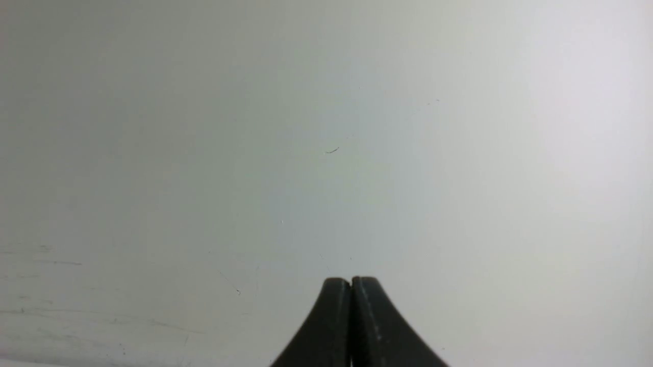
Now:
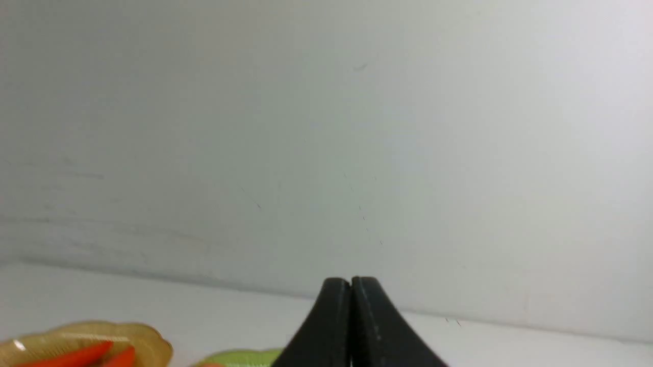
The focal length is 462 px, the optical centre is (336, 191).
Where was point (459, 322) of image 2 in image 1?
out of view
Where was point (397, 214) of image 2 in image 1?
hidden
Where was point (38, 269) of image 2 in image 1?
out of view
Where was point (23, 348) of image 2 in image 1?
out of view
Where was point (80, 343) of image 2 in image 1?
out of view
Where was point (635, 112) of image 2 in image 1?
[601, 221]
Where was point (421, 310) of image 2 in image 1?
out of view
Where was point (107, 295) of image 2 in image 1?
out of view
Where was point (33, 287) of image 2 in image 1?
out of view
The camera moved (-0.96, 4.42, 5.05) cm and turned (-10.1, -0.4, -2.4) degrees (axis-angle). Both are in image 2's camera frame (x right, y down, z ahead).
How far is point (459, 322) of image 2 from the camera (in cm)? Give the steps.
Same point in image 1: out of view, so can't triangulate
Depth by eye: about 75.6 cm
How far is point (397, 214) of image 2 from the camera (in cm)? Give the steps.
Same point in image 1: hidden, so can't triangulate
Depth by eye: about 71.1 cm
